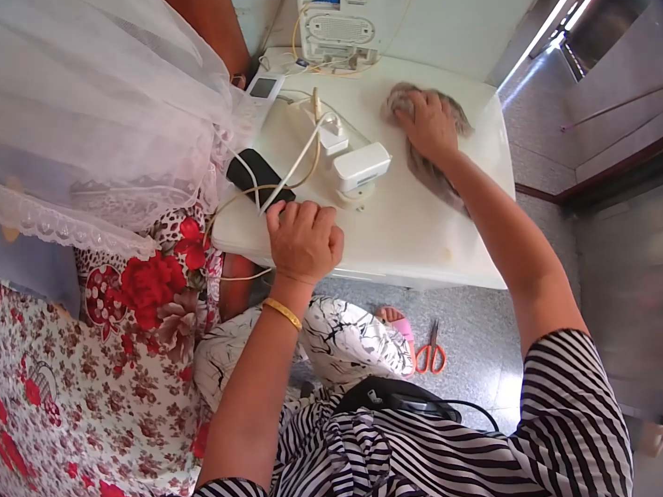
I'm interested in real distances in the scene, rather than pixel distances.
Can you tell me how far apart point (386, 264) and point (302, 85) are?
1.032 ft

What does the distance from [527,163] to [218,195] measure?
117.5 centimetres

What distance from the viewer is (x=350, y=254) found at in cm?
37.5

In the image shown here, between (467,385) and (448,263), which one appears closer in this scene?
(448,263)

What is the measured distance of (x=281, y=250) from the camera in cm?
34.6

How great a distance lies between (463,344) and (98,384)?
3.220 ft

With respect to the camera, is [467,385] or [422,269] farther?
[467,385]

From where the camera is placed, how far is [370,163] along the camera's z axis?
329 mm

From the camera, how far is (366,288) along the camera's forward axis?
854mm

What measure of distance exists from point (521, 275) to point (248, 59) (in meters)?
0.56

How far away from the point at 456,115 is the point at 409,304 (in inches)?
23.15

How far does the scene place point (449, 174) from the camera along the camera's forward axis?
35.4 centimetres

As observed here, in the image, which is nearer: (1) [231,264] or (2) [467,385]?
(1) [231,264]

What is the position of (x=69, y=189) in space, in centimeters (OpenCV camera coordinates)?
(-44.9, -11.2, 33.2)

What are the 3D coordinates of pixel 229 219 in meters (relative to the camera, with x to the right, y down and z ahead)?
(-0.140, -0.041, 0.377)

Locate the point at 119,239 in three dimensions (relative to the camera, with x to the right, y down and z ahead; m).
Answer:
(-0.220, -0.012, 0.240)

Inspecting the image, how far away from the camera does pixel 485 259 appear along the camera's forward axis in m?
0.37

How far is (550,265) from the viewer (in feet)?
0.76

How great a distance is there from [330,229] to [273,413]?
0.22m

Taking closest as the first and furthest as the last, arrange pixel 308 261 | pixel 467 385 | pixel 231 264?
pixel 308 261, pixel 231 264, pixel 467 385

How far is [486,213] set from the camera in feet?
1.00

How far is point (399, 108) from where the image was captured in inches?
15.46

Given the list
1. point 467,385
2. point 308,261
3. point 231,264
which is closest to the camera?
point 308,261
